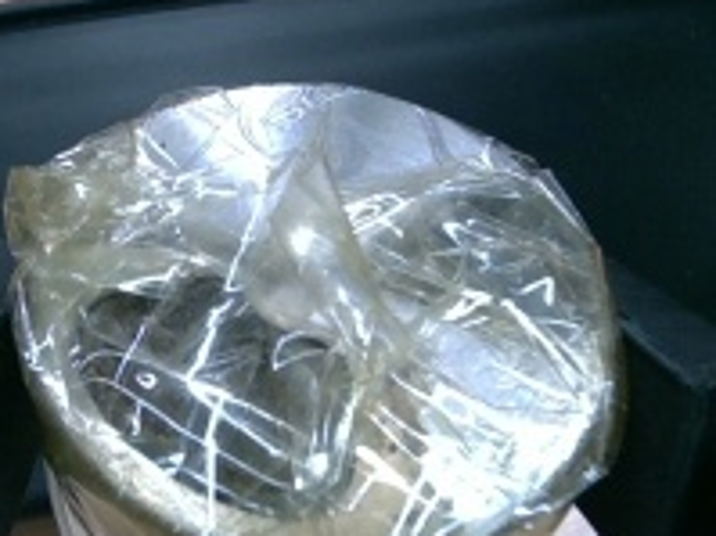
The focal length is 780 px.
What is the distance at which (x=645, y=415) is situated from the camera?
0.083m

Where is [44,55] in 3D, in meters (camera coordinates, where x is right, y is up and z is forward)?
(-0.115, 0.079, 0.271)

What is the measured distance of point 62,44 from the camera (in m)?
0.276

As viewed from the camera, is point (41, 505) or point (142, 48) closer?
point (41, 505)

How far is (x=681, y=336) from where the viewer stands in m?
0.086

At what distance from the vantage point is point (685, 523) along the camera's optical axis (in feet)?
0.262

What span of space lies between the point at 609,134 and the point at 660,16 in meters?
0.080

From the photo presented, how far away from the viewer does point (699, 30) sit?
0.336m

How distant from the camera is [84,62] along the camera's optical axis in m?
0.273

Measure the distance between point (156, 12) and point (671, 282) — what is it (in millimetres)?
204

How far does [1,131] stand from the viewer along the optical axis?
0.810ft

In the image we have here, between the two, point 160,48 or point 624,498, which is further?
point 160,48

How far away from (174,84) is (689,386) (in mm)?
231

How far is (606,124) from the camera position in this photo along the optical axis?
0.964 feet

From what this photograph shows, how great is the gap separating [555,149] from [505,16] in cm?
7.4

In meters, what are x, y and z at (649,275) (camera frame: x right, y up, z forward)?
(0.085, -0.002, 0.254)

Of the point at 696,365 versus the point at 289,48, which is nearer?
the point at 696,365
